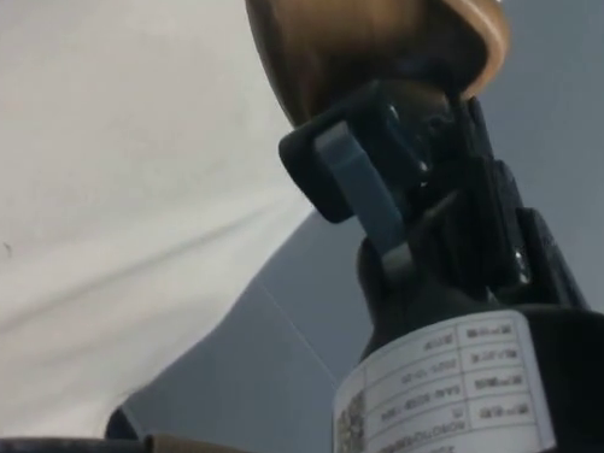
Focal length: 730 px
(1) How far does the camera sit from the surface at (228, 75)?
Solution: 41.5 centimeters
(2) Tell me: the surface at (51, 107) or the surface at (57, 376), which is nearer the camera?
Solution: the surface at (51, 107)
(3) how much behind the surface at (12, 96) is the surface at (142, 157)
Solution: 9.5 centimeters
(4) The surface at (12, 96) to the surface at (142, 157), how far?
Solution: 10.3 centimeters
